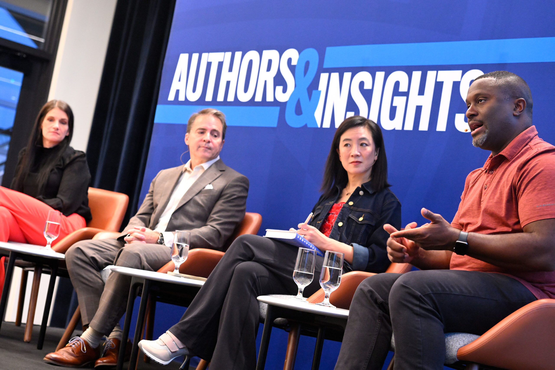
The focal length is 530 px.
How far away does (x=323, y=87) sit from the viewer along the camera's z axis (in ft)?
12.0

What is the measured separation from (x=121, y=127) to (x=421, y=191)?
3095mm

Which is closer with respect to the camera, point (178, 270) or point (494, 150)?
point (494, 150)

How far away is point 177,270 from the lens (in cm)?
258

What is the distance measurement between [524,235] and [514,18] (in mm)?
1804

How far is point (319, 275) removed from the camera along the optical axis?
8.43ft

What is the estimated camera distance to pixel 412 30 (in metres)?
3.36

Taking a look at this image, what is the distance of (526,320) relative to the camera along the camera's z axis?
166cm

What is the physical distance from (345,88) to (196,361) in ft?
7.30

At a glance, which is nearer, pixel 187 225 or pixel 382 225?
pixel 382 225

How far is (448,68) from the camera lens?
3186 millimetres

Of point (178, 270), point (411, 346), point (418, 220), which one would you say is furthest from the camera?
point (418, 220)

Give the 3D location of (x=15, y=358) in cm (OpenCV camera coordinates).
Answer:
(-140, 92, 283)

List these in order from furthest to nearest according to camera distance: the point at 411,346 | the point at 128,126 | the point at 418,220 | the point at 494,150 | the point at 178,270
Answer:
1. the point at 128,126
2. the point at 418,220
3. the point at 178,270
4. the point at 494,150
5. the point at 411,346

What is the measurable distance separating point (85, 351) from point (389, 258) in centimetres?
167

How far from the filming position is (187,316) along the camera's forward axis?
7.79ft

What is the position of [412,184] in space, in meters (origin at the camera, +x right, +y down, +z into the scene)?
(0.82, -0.01, 3.21)

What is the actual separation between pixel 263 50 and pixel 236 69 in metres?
0.27

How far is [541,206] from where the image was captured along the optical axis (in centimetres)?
175

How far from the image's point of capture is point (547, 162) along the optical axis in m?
1.83

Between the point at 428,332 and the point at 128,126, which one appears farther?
the point at 128,126

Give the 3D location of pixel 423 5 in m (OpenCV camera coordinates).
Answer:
(0.92, -1.14, 3.35)

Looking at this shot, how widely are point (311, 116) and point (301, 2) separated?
90 cm
